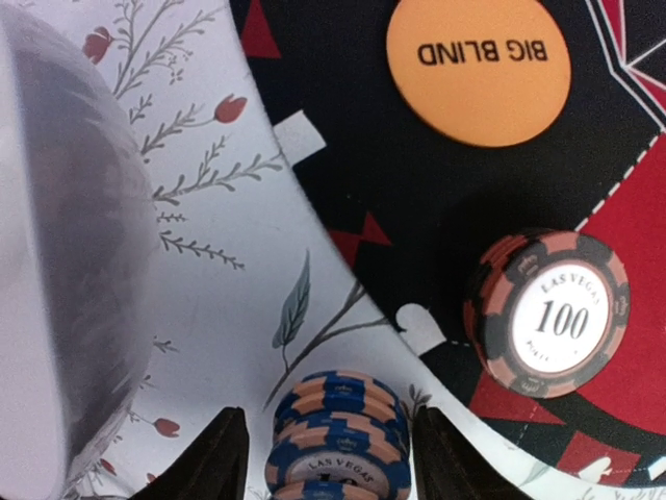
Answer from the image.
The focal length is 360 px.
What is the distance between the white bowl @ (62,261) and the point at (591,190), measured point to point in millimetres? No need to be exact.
112 mm.
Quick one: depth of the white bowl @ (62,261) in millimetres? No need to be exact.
36 mm.
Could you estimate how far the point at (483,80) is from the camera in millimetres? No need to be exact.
75 mm.
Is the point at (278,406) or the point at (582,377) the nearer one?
The point at (582,377).
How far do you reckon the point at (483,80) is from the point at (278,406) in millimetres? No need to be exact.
104 mm.
